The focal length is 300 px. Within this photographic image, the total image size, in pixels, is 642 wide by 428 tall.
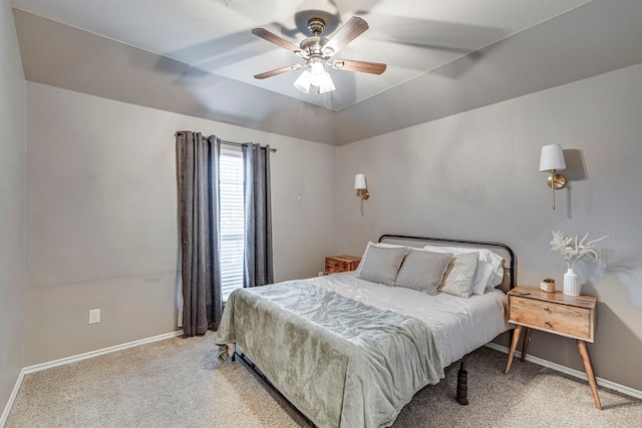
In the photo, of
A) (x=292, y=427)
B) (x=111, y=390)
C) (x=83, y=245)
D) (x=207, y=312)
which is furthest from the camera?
(x=207, y=312)

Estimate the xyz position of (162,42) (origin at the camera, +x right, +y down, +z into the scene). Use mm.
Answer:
(-1345, -1451, 2553)

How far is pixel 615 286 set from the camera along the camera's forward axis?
93.9 inches

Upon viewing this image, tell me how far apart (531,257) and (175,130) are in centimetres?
389

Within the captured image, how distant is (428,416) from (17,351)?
10.3 ft

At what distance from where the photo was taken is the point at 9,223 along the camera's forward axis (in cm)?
209

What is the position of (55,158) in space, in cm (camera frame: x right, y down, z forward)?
(-240, -50, 273)

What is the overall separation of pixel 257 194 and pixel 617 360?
3786 millimetres

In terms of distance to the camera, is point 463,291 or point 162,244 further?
point 162,244

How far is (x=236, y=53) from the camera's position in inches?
107

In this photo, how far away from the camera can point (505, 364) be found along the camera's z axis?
2.77 metres

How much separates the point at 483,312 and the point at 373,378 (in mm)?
1373

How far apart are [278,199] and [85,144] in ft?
7.23

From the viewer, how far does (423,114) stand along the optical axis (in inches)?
141

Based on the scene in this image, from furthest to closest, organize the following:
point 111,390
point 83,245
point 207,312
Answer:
point 207,312
point 83,245
point 111,390

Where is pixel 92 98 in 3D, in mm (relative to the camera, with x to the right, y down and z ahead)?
(-2189, -1107, 2895)

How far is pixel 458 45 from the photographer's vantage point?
257 centimetres

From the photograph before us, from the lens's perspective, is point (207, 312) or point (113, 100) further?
point (207, 312)

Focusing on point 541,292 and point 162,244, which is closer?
point 541,292

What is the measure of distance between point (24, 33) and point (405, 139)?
3.75 m

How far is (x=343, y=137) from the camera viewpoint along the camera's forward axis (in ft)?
15.3

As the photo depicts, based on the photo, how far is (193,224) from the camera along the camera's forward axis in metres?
3.37

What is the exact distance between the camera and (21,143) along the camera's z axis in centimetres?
247
